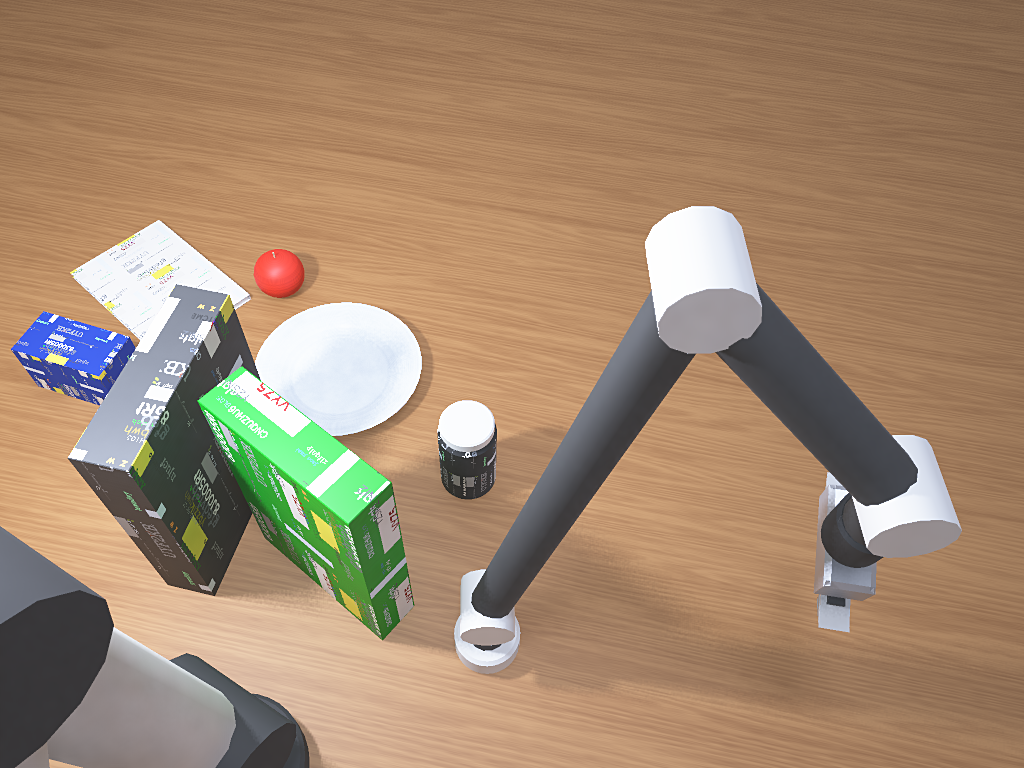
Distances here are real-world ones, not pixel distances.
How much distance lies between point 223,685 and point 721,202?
40.68 inches

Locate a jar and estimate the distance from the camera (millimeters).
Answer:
(467, 449), 947 millimeters

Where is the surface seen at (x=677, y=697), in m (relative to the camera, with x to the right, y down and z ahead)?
(0.180, 0.341, 0.913)

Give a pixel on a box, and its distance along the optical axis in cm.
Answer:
(73,356), 105.5 cm

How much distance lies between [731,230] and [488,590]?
45.5 cm

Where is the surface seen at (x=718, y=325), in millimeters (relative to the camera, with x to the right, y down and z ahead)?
(110, -31, 447)

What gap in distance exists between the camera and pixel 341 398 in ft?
3.69

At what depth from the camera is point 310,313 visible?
118.4cm

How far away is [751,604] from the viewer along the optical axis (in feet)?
3.21

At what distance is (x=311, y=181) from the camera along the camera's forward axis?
54.17 inches

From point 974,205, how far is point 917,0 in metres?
0.62

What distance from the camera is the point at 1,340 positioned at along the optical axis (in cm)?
117.0

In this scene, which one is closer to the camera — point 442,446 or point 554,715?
point 554,715

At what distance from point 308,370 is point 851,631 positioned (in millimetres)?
755

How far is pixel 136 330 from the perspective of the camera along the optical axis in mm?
1173

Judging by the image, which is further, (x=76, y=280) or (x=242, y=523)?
(x=76, y=280)

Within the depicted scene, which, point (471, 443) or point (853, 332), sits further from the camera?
point (853, 332)

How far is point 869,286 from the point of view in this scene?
127.4 cm

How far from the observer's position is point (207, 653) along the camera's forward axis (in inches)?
36.49
